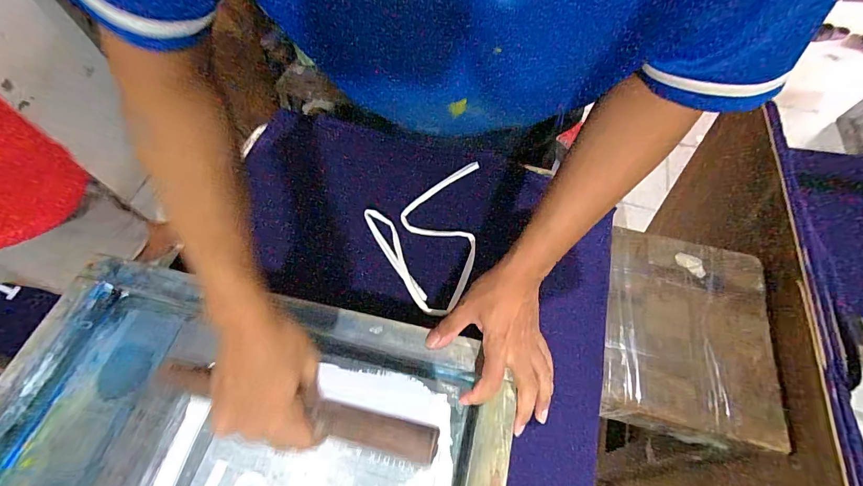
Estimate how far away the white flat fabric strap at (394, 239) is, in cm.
56.2
